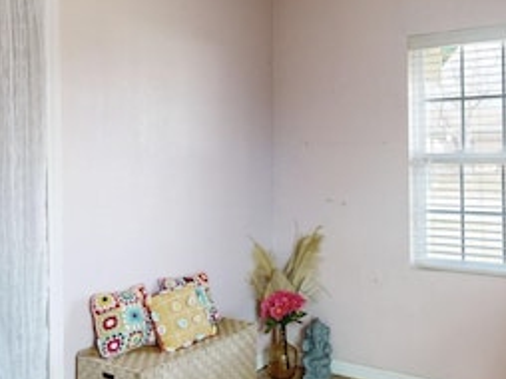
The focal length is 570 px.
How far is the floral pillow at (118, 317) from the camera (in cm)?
251.4
